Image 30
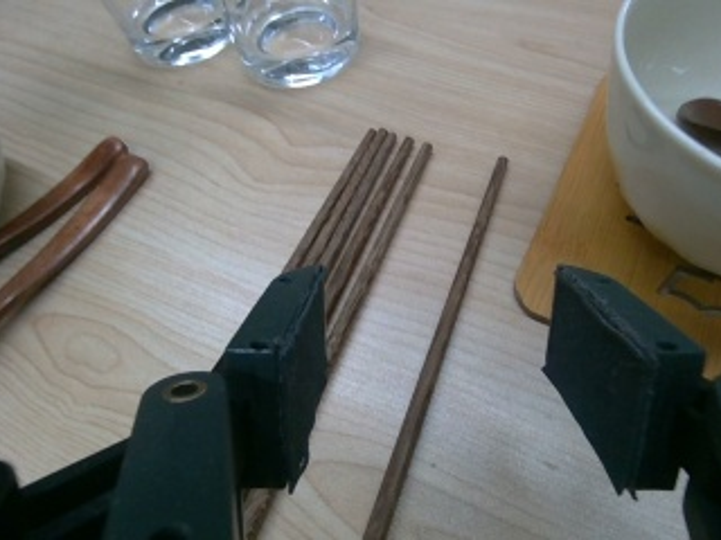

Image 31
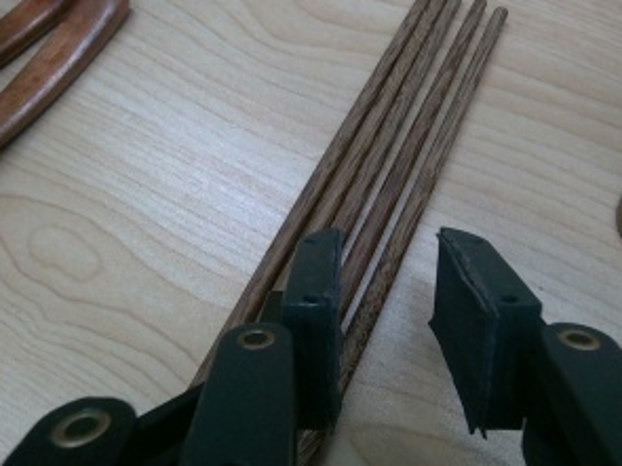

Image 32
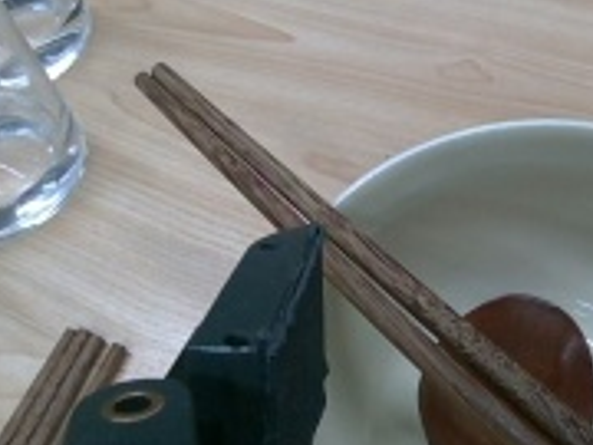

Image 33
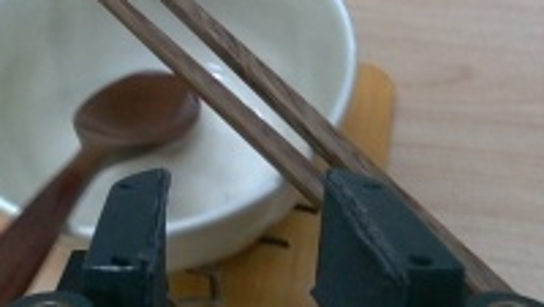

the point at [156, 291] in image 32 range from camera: 10 in
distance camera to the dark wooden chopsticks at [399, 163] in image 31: 5 in
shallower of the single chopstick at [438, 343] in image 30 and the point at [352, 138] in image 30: the single chopstick at [438, 343] in image 30
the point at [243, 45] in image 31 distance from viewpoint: 6 in
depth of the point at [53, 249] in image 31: 5 in
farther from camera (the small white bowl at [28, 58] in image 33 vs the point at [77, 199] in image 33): the small white bowl at [28, 58] in image 33
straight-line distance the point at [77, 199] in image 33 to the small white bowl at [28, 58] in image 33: 3 in
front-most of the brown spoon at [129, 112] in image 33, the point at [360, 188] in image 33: the point at [360, 188] in image 33
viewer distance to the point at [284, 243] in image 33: 8 in
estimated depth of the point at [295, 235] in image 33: 8 in
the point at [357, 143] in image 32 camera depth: 10 in
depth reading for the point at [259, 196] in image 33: 5 in
